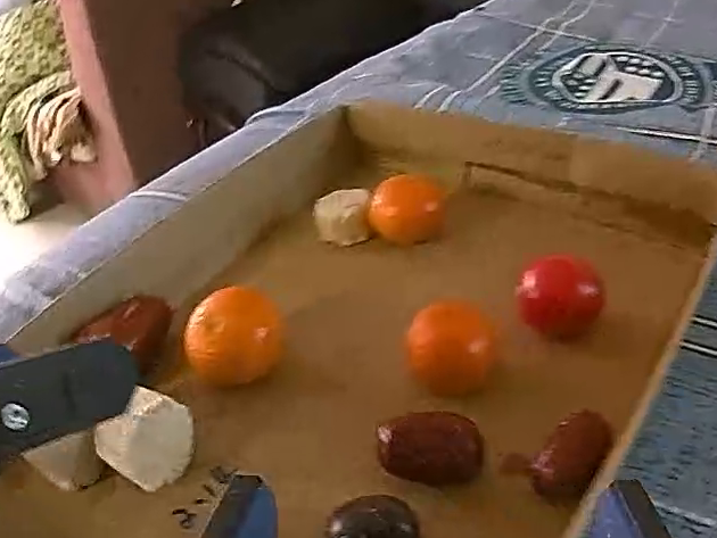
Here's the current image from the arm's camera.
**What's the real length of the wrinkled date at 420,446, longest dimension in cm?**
It measures roughly 3.1 centimetres.

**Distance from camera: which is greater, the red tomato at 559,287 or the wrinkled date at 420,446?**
The red tomato sits farther back.

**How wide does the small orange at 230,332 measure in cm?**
Best guess: 3.5 centimetres.

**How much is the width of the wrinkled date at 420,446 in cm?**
2.2 centimetres or so.

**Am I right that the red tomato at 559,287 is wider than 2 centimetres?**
Yes

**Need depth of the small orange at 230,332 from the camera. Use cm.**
Around 23.3 centimetres.

